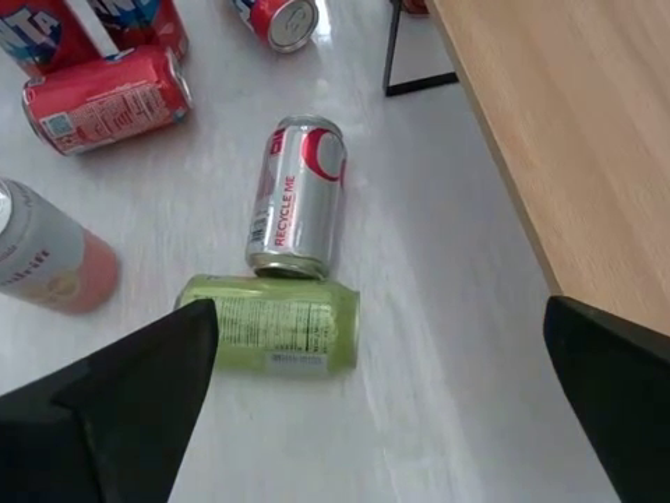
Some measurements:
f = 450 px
If the image is read out row by row starting from the top, is the green can at [286, 319] reached after the red can at [112, 98]?

Yes.

A point one quarter of the way from the green can at [286, 319] toward the red can at [112, 98] lies on which side of the green can at [286, 319], left or right?

Left.

In a left-right flipped copy of this picture, which side would the red can at [112, 98] be on relative to the green can at [286, 319], right or left?

Right.

